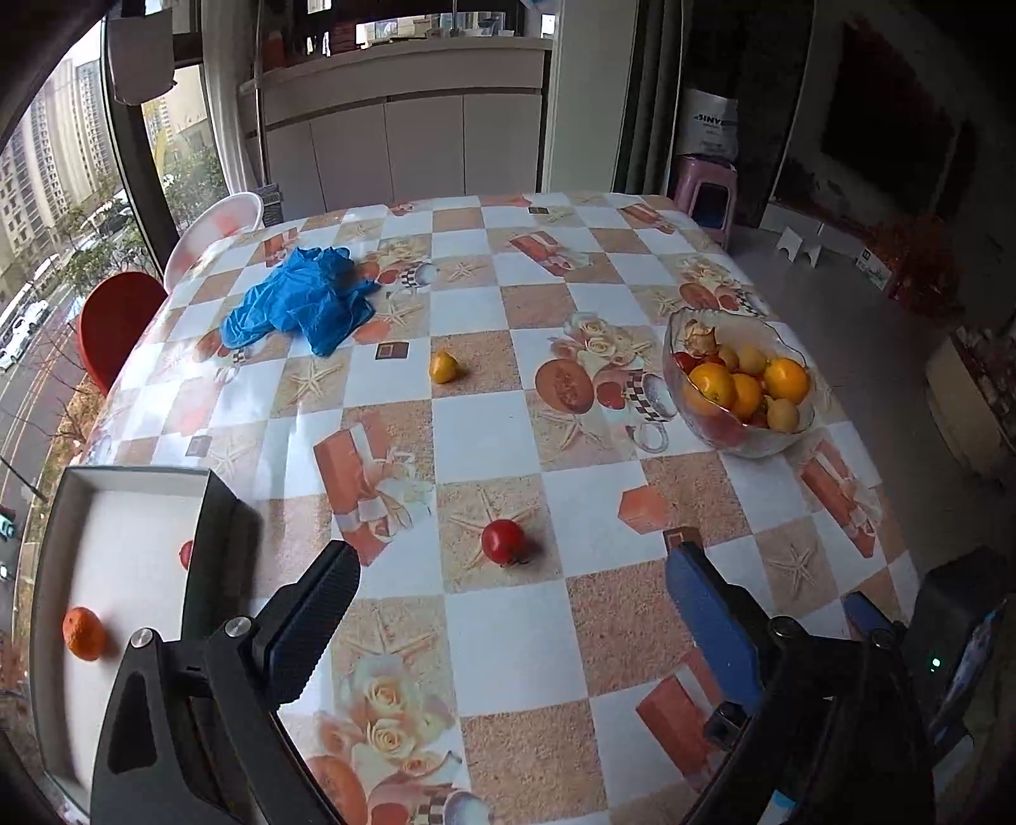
If you numbered the small orange fruit seen at column 785, row 376 and the tomato seen at column 502, row 539 from right to left, which would get number 1: the tomato seen at column 502, row 539 or the small orange fruit seen at column 785, row 376?

the small orange fruit

If the robot turned its wrist camera as little as possible so that the blue cloth seen at column 301, row 296 just slipped out of view, would it turn left or right?

right

Which direction, right or left as seen by the camera, moves the small orange fruit seen at column 785, row 376 horizontally farther from the tomato seen at column 502, row 539?

right

